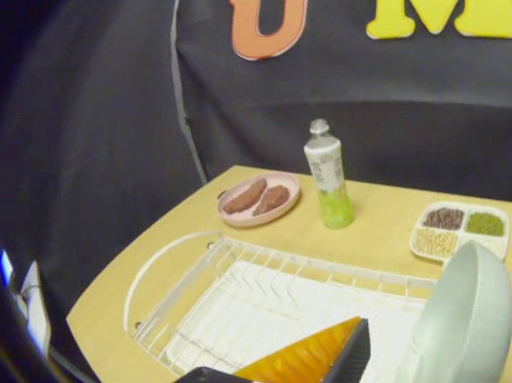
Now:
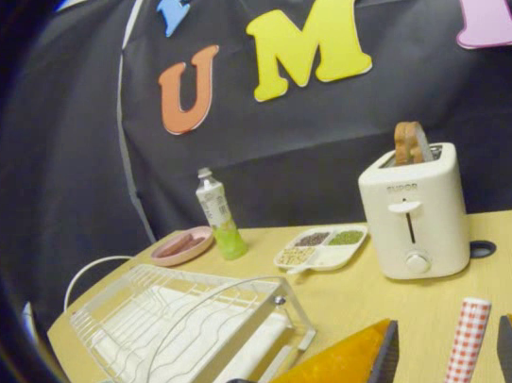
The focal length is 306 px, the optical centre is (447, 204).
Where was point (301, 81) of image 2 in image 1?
[434, 27]
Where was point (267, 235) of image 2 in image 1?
[373, 196]
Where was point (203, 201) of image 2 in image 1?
[316, 162]
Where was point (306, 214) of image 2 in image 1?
[408, 172]
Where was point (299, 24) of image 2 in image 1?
out of view
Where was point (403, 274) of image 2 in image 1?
out of view
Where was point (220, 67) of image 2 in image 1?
out of view
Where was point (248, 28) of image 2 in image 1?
out of view
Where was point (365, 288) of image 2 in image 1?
out of view
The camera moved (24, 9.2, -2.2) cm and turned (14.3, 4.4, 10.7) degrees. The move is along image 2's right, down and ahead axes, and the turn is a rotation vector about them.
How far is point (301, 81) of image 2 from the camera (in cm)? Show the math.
Match in image 1: (434, 27)
Lens distortion: too large to triangulate
Depth by eye ≈ 65.8 cm
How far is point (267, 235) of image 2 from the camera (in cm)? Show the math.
Match in image 1: (373, 196)
Lens distortion: too large to triangulate
Depth by eye ≈ 68.8 cm
